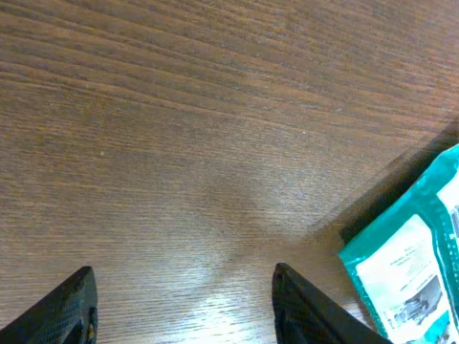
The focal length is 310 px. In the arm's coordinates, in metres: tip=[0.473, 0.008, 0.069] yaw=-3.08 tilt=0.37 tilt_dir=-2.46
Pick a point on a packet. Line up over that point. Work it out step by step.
Packet: pixel (416, 258)
Spot straight below the gripper: (141, 201)
Offset right in the picture: about 0.185 m
Offset up in the picture: about -0.053 m
Picture right, in the arm's axes = (cos(yaw), sin(yaw)) = (cos(-3.08), sin(-3.08)) = (-0.998, -0.062)
Picture up, in the arm's axes = (-sin(yaw), cos(yaw)) = (0.062, -0.998)
Move = offset right * picture right + offset up * picture up = 0.185 * (-0.998, -0.062) + (-0.053) * (0.062, -0.998) = (-0.188, 0.041) m
Target = tip + move = (0.473, 0.008) + (-0.188, 0.041) = (0.285, 0.049) m
Distance to move = sqrt((-0.188)^2 + 0.041^2) = 0.192 m
Lined up to begin with (within 0.02 m)? 0.192 >= 0.02, so no
